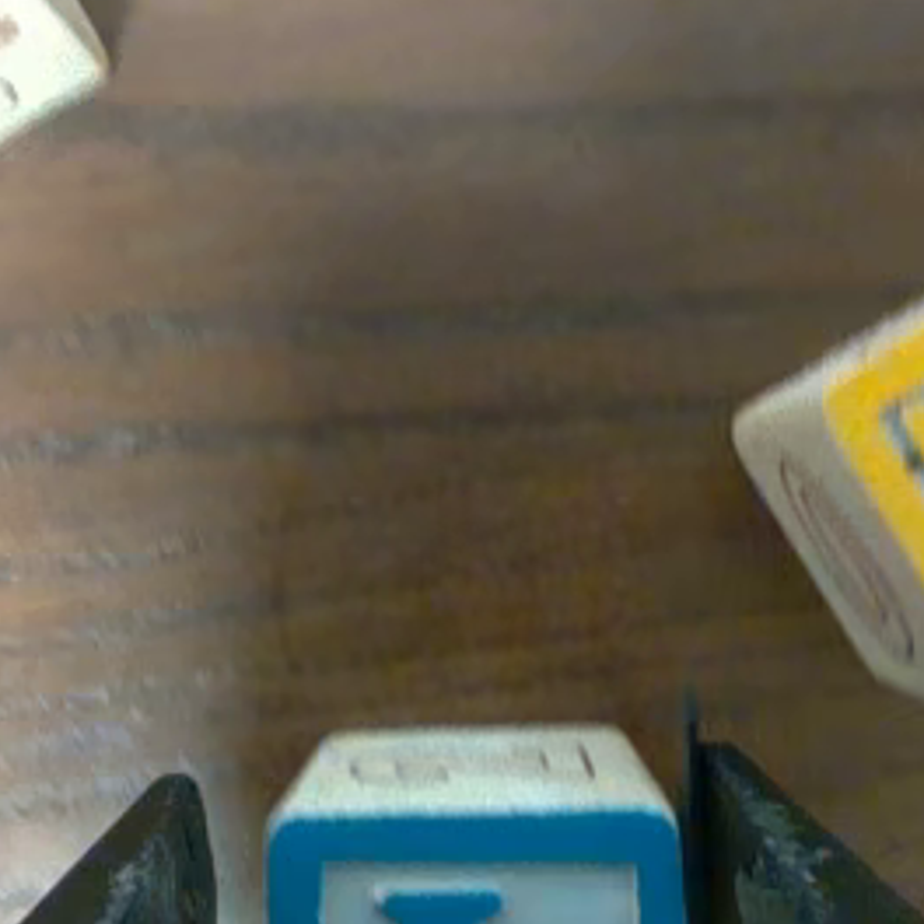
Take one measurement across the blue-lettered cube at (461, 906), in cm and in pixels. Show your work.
Real size ≈ 2.9 cm
Edge pixels: (271, 906), (680, 906)
Size in the image = 680 - 271 = 409 px
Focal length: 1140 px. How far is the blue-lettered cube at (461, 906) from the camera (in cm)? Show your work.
Distance = focal length * real size / size in the image = 1140 * 2.9 / 409 = 8.1 cm
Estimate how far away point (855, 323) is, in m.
0.11
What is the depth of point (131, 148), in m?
0.12
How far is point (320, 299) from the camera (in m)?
0.12
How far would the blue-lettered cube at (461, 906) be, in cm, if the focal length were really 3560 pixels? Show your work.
Distance = focal length * real size / size in the image = 3560 * 2.9 / 409 = 25.2 cm
